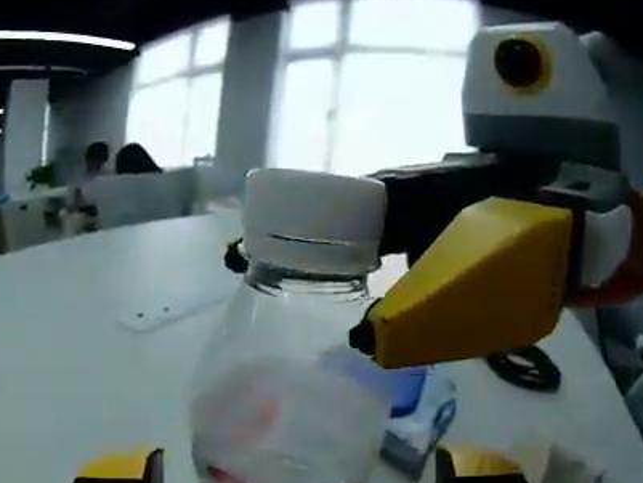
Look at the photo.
Q: I'd like the distance from the camera to the spot at pixel (400, 97). (Unit: feet) Roughly is fine.
A: ~8 feet
Q: What's the camera depth reading for the spot at pixel (265, 24), in feet? Roughly is fine.
A: ~9 feet
Q: Looking at this photo, what's the depth of the spot at pixel (273, 81), in feet? Roughly is fine.
A: ~10 feet
